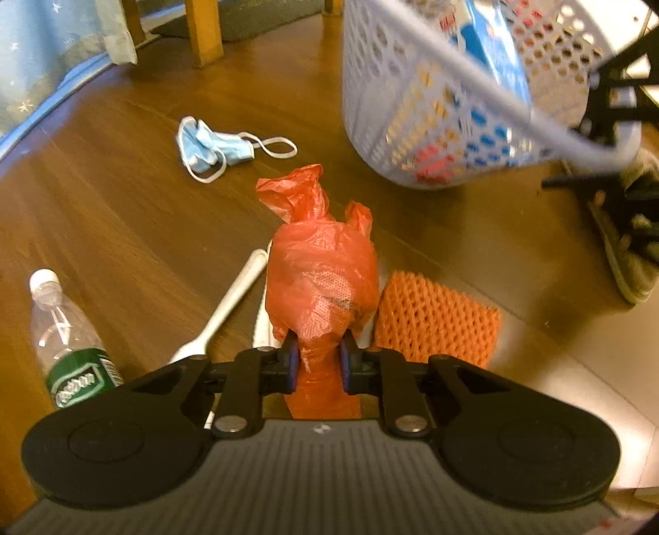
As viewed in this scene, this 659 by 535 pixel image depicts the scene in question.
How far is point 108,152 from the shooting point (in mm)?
326

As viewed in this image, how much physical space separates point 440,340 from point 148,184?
325mm

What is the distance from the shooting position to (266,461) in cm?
4.8

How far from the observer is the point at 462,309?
0.709ft

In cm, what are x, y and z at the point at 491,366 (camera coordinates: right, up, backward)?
(14.1, -8.7, -21.5)

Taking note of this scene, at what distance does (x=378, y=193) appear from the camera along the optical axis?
11.59 inches

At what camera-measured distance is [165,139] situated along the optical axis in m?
0.332

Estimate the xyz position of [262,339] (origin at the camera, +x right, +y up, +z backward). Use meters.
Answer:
(-0.043, -0.055, -0.212)

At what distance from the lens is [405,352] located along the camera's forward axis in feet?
0.653

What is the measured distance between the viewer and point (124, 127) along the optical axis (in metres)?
0.351

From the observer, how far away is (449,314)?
21.5 centimetres

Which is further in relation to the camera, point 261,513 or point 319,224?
point 319,224

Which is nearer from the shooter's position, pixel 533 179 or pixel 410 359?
pixel 410 359

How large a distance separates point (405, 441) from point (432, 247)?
23.5cm

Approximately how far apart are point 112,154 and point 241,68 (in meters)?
0.248

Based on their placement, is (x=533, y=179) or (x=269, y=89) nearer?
(x=533, y=179)

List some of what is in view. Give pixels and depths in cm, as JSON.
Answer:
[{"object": "crumpled red-orange plastic bag", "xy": [321, 280], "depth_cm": 14.7}, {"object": "dark wooden floor", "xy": [124, 231], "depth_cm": 26.7}]

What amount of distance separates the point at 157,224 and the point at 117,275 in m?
0.065
